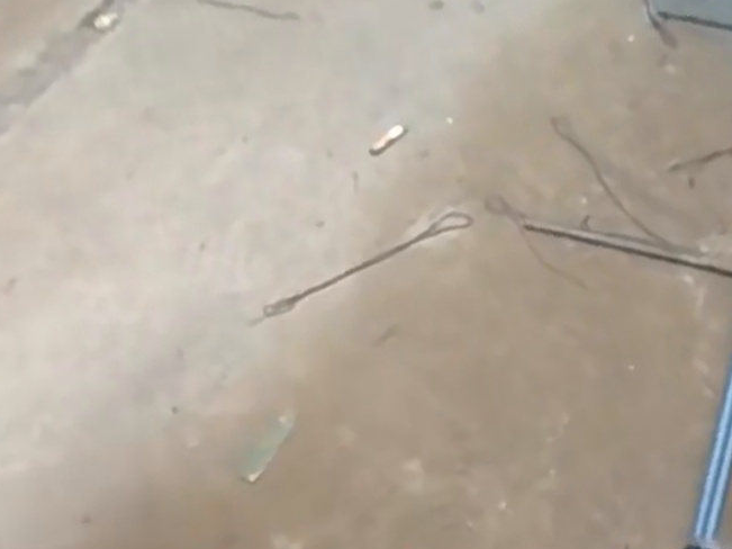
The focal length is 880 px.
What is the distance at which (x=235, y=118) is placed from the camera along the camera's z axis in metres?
0.911

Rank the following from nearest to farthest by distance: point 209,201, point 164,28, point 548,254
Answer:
point 548,254
point 209,201
point 164,28

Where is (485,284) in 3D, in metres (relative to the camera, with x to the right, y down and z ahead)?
(0.103, 0.008, 0.755)

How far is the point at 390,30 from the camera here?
0.968 metres

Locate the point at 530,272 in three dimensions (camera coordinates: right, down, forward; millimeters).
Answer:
(141, -1, 747)

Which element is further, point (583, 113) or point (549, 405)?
point (583, 113)

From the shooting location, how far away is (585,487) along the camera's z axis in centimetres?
61.8

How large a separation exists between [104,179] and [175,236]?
11.3 centimetres

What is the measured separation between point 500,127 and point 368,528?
0.426 m

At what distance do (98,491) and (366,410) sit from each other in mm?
205

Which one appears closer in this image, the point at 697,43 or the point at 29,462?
the point at 29,462

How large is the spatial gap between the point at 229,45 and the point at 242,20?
0.185 ft

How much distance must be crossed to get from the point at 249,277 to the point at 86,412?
168 millimetres

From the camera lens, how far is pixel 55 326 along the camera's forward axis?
0.788 meters

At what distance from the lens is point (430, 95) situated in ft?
2.961

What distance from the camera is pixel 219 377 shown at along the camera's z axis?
0.735 meters

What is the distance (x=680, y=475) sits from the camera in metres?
0.606

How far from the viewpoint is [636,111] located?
858 millimetres

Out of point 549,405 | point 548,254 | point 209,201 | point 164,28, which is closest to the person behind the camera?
point 549,405

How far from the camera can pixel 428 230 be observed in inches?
31.25

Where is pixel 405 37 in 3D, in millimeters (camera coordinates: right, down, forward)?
(43, -255, 958)

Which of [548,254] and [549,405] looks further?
[548,254]

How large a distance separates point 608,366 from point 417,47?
43.4 cm
